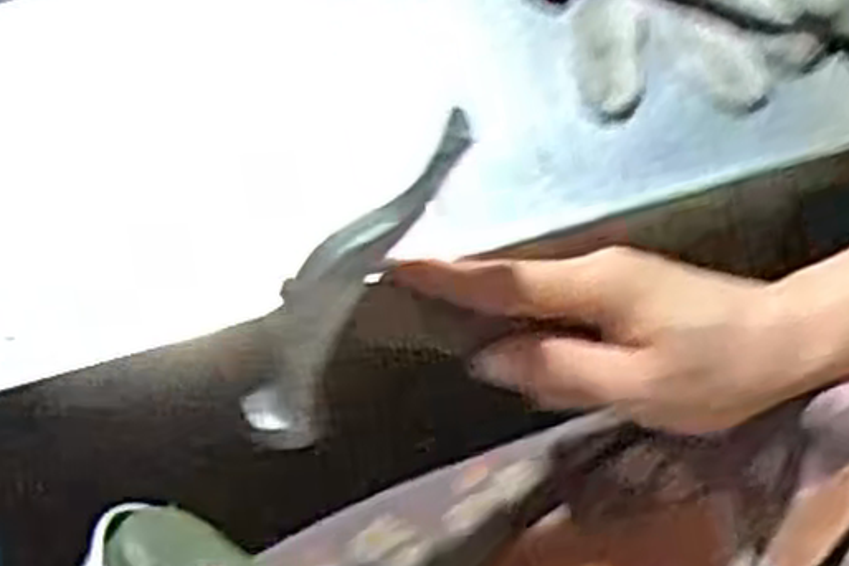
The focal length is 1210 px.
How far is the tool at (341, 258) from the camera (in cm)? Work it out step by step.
Edges: (454, 108), (277, 448)
Physical span parallel to the image plane ~ 13.6 cm
Span in pixels = sqrt((454 - 277)**2 + (448 - 108)**2) = 383 px
Depth = focal length * physical span / span in pixels = 1210 * 13.6 / 383 = 43.0 cm
